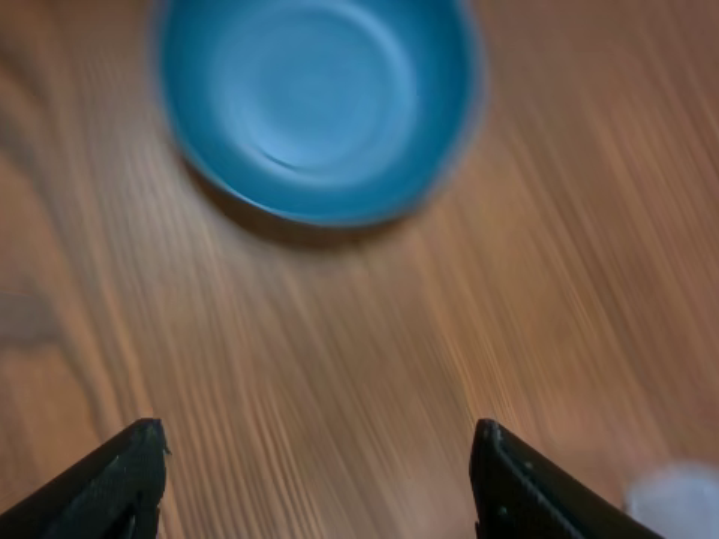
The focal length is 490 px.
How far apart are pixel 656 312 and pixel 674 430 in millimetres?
90

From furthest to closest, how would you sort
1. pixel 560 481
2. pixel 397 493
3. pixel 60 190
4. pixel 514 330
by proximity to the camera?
1. pixel 514 330
2. pixel 397 493
3. pixel 60 190
4. pixel 560 481

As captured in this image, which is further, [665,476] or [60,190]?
[665,476]

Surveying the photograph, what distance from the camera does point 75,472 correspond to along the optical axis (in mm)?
67

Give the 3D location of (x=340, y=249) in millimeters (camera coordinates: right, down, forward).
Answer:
(-14, -14, 337)

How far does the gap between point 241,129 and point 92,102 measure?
0.10 metres

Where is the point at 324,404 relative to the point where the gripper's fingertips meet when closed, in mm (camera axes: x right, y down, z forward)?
(-16, 57, 231)

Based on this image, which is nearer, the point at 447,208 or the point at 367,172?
the point at 367,172

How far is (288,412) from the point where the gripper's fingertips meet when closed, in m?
0.24

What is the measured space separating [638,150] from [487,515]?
391 millimetres

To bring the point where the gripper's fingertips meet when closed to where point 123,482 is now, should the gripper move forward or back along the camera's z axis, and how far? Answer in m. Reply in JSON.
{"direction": "back", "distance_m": 0.021}

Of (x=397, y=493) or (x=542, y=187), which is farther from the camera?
(x=542, y=187)

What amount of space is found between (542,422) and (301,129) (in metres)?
0.27

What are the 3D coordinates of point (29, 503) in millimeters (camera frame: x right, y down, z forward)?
(-43, 30, 59)

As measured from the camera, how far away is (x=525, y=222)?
1.215ft

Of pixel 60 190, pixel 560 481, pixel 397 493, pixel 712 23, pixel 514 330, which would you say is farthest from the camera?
pixel 712 23

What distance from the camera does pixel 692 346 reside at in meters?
0.40

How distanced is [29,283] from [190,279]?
100 mm

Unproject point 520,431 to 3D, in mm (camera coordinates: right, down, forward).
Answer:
(115, 117, 357)

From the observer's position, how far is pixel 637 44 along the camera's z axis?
40.6 cm

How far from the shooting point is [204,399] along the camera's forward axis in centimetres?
30.8

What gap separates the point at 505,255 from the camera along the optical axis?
1.197 ft

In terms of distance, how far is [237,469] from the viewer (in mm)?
310

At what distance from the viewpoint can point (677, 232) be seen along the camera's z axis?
400mm

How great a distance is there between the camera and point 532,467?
0.07m

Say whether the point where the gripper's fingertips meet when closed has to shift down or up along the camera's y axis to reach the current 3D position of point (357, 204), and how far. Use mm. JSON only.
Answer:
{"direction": "up", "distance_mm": 76}

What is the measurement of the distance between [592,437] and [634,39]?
0.31 m
